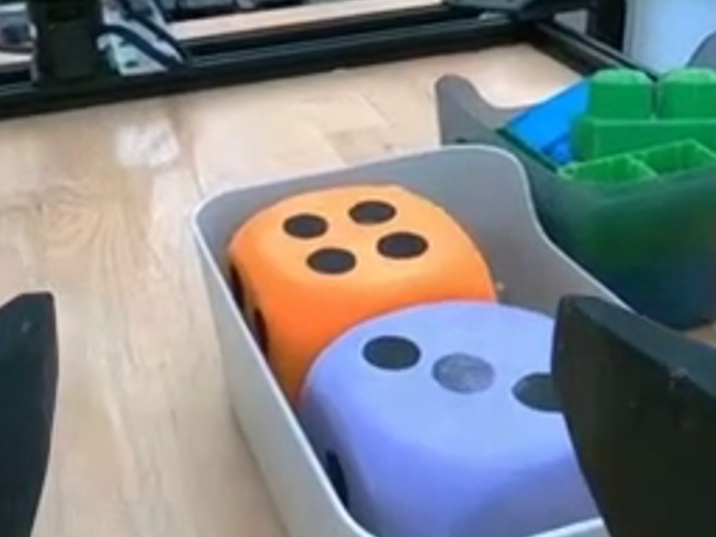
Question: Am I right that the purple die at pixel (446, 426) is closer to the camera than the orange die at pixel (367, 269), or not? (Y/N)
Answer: Y

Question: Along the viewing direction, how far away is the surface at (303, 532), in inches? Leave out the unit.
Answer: 11.2

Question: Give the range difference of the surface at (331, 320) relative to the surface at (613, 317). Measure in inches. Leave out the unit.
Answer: 7.5

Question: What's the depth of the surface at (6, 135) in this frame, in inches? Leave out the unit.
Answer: 24.0

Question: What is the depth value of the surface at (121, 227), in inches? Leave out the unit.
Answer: 19.6

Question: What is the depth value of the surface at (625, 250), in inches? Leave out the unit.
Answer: 15.4

